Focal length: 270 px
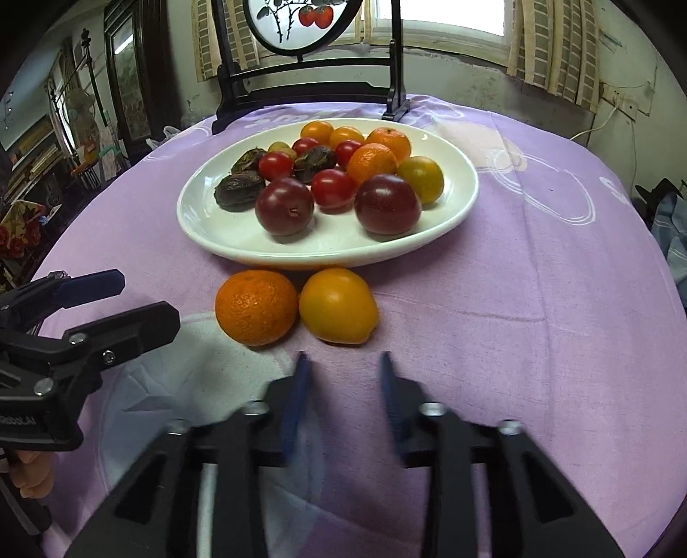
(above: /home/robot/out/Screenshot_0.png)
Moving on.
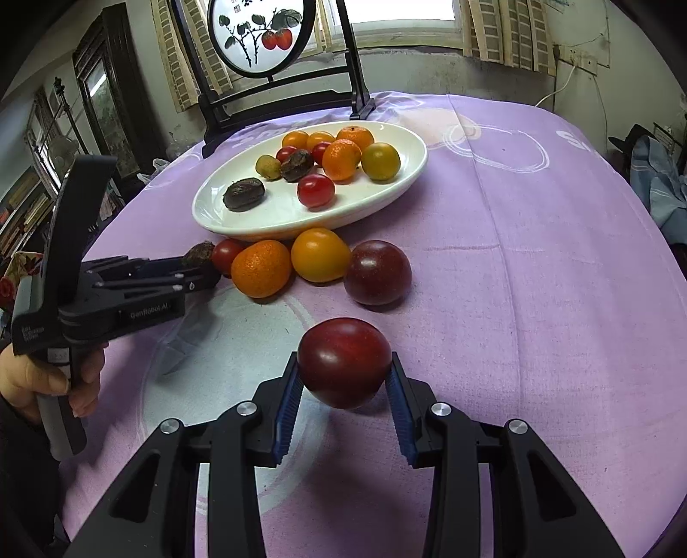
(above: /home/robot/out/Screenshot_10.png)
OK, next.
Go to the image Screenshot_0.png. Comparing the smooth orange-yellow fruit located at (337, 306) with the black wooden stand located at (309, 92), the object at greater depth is the black wooden stand.
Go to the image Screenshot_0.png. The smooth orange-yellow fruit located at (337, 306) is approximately 0.041 metres in width.
